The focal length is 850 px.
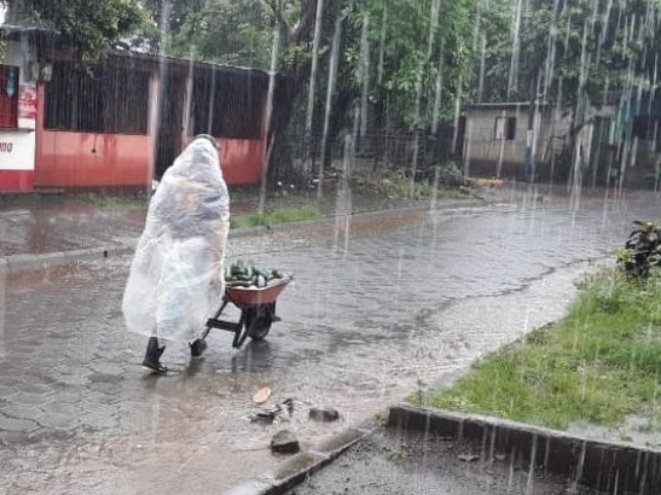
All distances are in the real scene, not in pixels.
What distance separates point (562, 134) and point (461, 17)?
15.1m

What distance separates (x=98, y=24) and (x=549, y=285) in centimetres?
772

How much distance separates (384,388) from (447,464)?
1516mm

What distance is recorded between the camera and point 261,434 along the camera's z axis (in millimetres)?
5306

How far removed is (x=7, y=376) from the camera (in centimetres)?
607

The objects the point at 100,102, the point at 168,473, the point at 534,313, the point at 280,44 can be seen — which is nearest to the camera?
the point at 168,473

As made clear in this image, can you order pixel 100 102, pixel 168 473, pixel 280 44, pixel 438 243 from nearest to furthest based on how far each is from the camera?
pixel 168 473 → pixel 438 243 → pixel 100 102 → pixel 280 44

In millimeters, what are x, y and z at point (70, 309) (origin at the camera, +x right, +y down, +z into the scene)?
(-2667, 641, 8537)

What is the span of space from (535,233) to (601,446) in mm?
13113

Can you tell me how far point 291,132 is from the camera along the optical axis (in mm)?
25195

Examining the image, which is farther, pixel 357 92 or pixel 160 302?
pixel 357 92

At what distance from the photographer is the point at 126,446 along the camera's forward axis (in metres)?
4.94

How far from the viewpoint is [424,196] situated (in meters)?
24.4

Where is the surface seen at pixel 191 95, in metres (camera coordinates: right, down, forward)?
(-3.47, -3.80, 20.94)

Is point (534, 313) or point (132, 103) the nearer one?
point (534, 313)

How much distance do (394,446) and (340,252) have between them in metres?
8.68

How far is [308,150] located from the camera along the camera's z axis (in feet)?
80.6

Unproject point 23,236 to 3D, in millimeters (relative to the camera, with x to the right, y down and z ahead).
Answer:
(-4649, -172, 12524)

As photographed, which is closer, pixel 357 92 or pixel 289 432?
pixel 289 432

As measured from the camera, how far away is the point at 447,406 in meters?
5.50

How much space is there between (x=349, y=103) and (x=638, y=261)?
15.5 m

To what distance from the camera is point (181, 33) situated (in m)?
27.6

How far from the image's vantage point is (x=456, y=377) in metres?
6.29
